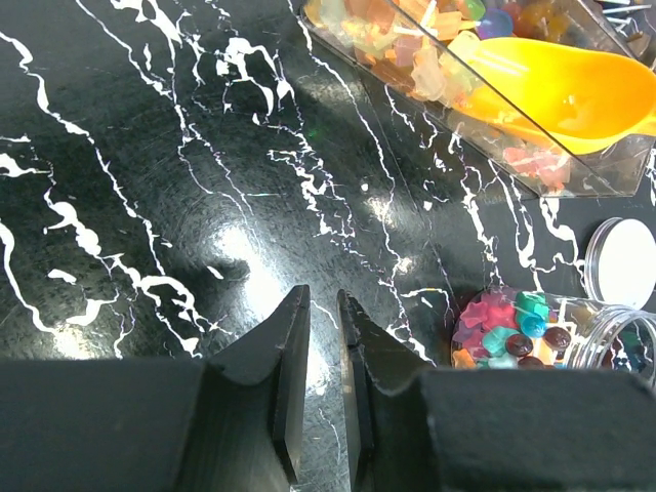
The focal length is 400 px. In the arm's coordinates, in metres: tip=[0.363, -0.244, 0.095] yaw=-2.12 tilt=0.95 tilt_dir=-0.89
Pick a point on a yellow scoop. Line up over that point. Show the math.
Yellow scoop: pixel (590, 97)
Going straight down, the gripper lands at: (264, 284)
Error right in the picture ≈ 0.184 m
Error up in the picture ≈ 0.115 m
Picture right, in the arm's axes = (cos(yaw), sin(yaw)) = (cos(-2.12), sin(-2.12)) = (-0.522, -0.853)
Picture up, in the arm's axes = (-sin(yaw), cos(yaw)) = (0.853, -0.522)
Move = error right · picture right + error up · picture up = 0.184 · (-0.522, -0.853) + 0.115 · (0.853, -0.522) = (0.002, -0.217) m
Target = tip + move = (0.363, -0.244) + (0.002, -0.217) = (0.365, -0.461) m
Distance to move = √(0.002² + (-0.217)²) = 0.217 m
Already lined up (within 0.02 m)? 0.217 ≥ 0.02, so no
